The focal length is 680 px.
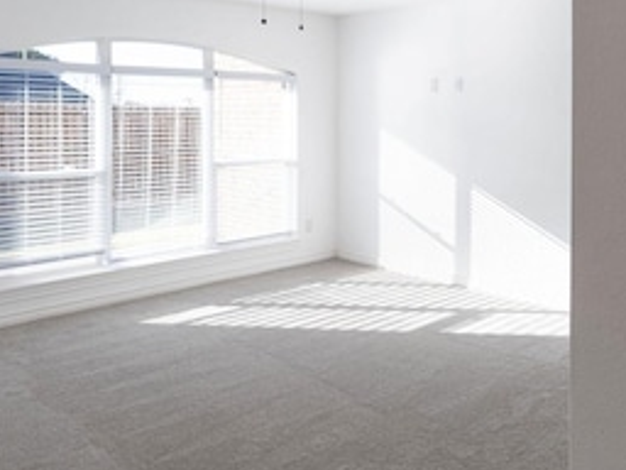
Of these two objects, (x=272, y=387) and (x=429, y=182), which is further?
(x=429, y=182)

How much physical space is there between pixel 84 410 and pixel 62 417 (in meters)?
0.11

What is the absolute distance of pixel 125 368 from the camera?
416cm

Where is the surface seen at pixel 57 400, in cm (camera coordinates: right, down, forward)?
(-127, 80, 373)

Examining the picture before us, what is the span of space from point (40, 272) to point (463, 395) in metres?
3.28

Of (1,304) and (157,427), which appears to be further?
(1,304)

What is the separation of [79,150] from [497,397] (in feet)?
11.9

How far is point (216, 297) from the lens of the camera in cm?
570

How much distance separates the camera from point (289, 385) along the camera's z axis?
3.80 metres

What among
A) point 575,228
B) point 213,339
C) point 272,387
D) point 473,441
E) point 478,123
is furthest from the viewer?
point 478,123

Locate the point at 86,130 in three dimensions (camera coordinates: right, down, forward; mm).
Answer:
(-1742, -838, 5393)

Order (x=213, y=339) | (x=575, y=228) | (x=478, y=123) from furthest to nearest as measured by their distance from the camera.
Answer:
(x=478, y=123), (x=213, y=339), (x=575, y=228)

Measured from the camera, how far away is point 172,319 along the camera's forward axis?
5.12 m

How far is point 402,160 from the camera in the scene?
20.6ft

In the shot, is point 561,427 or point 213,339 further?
point 213,339

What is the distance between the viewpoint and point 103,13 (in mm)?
5167

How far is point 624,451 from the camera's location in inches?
31.5

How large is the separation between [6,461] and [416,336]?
247 centimetres

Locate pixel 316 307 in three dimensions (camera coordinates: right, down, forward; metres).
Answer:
(0.05, 0.52, 5.34)

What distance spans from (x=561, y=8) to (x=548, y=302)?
7.40 ft

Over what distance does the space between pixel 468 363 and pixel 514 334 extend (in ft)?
2.39

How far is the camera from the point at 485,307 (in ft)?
17.4

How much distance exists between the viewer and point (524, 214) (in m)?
5.32
